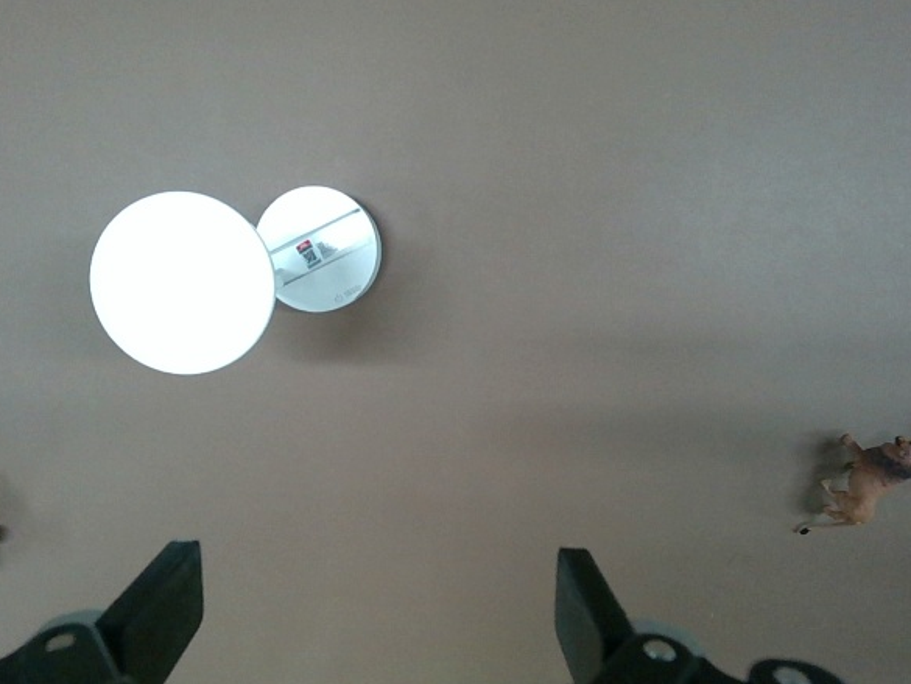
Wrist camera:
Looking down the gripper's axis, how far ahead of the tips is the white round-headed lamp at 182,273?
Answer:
Around 9.1 inches
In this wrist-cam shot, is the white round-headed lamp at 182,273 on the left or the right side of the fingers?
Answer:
Left
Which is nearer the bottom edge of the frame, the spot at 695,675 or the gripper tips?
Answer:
The spot at 695,675
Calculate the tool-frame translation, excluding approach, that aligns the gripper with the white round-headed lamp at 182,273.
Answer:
Left 5.5 inches; up 3.7 inches
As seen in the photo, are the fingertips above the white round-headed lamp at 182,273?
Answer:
No
